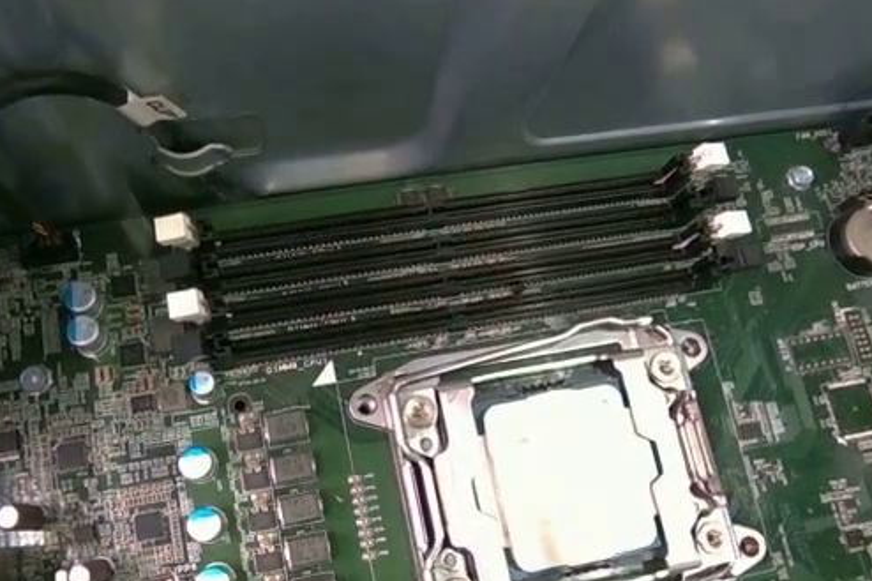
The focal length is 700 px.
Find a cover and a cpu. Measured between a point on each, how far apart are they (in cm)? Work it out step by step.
Cover: pixel (426, 451), depth ≈ 18.1 cm
Cpu: pixel (567, 470), depth ≈ 17.9 cm
Gap across the image ≈ 3.6 cm
Depth gap = 18.1 - 17.9 = 0.2 cm
Total distance = sqrt(gap across the image^2 + depth gap^2) = sqrt(3.6^2 + 0.2^2) = 3.6 cm
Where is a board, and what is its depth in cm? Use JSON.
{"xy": [805, 417], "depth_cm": 19.8}
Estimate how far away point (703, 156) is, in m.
0.193
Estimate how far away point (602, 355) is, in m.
0.191
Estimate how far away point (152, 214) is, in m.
0.193
